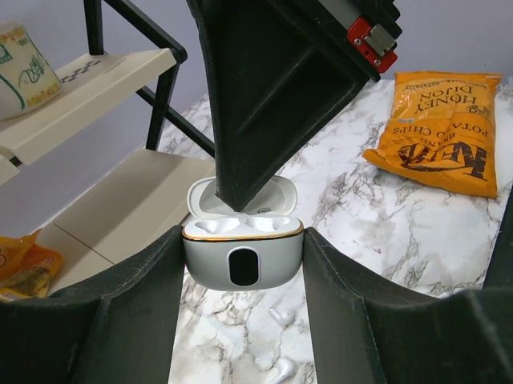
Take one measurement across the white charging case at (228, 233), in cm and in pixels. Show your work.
Physical size ≈ 5.1 cm
Edge pixels: (183, 234), (302, 232)
Size in pixels = sqrt((302 - 183)^2 + (234 - 232)^2) = 119 px
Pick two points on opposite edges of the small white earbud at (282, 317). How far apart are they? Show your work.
Physical size ≈ 2.7 cm
Edge pixels: (271, 316), (294, 318)
Size in pixels = sqrt((294 - 271)^2 + (318 - 316)^2) = 23 px
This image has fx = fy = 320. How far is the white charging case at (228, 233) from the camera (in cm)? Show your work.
Distance = focal length * physical size / size in pixels = 320 * 5.1 / 119 = 13.7 cm
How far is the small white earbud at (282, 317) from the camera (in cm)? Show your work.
Distance = focal length * physical size / size in pixels = 320 * 2.7 / 23 = 37.6 cm
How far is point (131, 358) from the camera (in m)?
0.080
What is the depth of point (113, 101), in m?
0.376
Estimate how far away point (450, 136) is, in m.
0.433
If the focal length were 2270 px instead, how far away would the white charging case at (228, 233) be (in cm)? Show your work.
Distance = focal length * physical size / size in pixels = 2270 * 5.1 / 119 = 97.3 cm
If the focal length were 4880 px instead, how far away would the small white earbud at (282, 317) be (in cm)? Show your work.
Distance = focal length * physical size / size in pixels = 4880 * 2.7 / 23 = 572.9 cm
